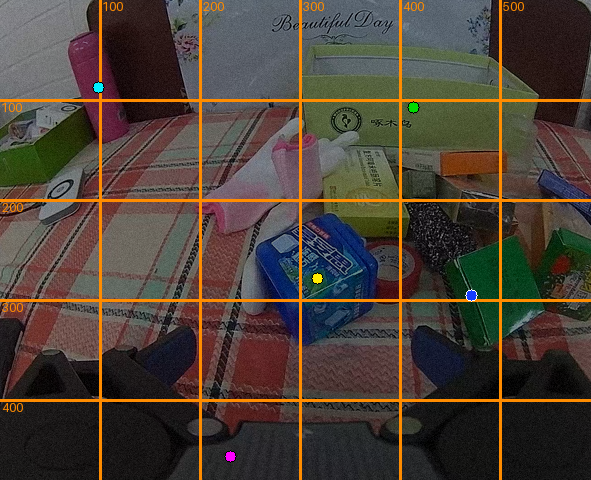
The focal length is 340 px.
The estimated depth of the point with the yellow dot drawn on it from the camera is 18.3 cm.
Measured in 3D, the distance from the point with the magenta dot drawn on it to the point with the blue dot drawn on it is 18.2 cm.
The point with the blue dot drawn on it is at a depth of 18.7 cm.
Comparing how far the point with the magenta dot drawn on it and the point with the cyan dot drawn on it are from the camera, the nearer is the point with the magenta dot drawn on it.
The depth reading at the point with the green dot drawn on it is 33.8 cm.
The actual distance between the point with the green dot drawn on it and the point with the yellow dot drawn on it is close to 25.6 cm.
